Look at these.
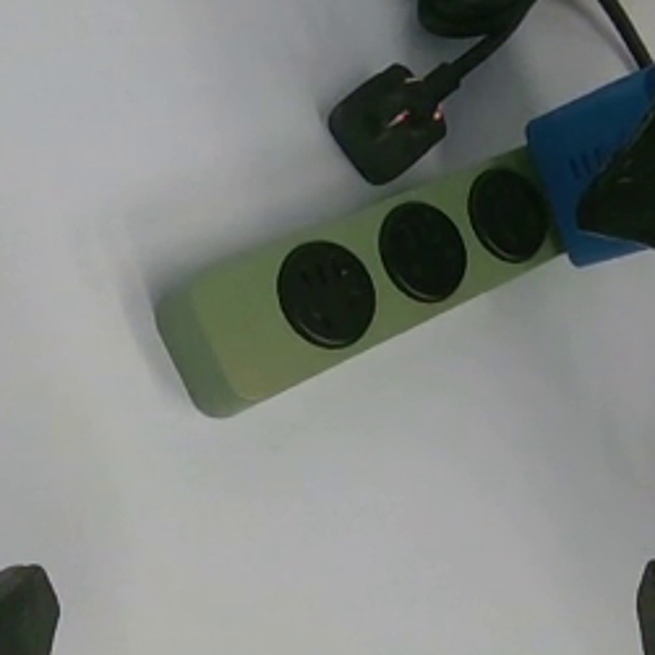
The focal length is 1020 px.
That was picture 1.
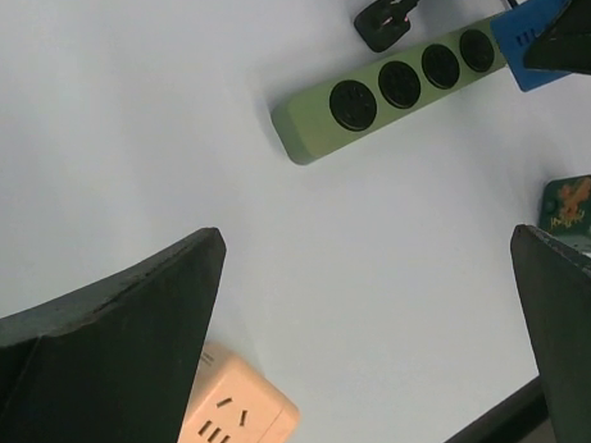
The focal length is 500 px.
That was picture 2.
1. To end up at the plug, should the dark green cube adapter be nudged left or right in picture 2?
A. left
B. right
A.
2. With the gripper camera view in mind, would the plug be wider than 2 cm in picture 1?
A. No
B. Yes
B.
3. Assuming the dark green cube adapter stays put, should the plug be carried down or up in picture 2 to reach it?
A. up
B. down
B.
